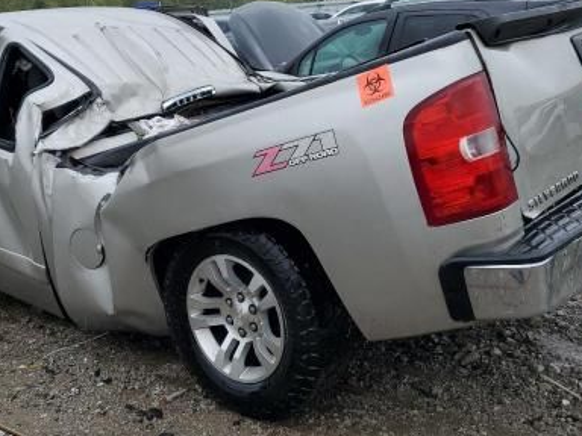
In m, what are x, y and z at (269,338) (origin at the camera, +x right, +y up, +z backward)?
(-0.08, -0.45, -3.01)

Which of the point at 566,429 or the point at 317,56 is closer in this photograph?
the point at 566,429

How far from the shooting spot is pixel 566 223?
2.71 m

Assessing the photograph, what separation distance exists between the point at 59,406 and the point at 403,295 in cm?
162

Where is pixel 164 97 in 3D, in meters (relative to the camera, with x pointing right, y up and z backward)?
(-0.61, 0.58, -3.80)

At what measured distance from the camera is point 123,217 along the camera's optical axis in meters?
3.14

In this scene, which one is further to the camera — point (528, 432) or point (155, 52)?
point (155, 52)

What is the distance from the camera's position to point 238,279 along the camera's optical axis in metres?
3.02

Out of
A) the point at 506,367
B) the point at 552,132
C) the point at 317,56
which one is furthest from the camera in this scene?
the point at 317,56

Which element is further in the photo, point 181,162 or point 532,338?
point 532,338

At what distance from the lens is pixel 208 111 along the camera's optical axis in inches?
157

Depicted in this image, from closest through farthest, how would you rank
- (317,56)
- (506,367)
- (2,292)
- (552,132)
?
1. (552,132)
2. (506,367)
3. (2,292)
4. (317,56)

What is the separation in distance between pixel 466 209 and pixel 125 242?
1400 millimetres

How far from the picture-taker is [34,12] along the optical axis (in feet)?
13.5

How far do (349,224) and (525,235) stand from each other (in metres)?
0.56

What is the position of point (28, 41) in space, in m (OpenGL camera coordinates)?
(-1.25, 0.84, -3.72)

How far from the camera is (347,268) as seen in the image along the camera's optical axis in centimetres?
268

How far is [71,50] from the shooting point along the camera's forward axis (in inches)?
147

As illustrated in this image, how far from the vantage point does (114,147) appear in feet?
11.4

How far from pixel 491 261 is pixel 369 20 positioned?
5.16 meters

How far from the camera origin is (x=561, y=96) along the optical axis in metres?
2.84

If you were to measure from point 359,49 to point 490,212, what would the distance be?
486cm

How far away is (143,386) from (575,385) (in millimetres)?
1810
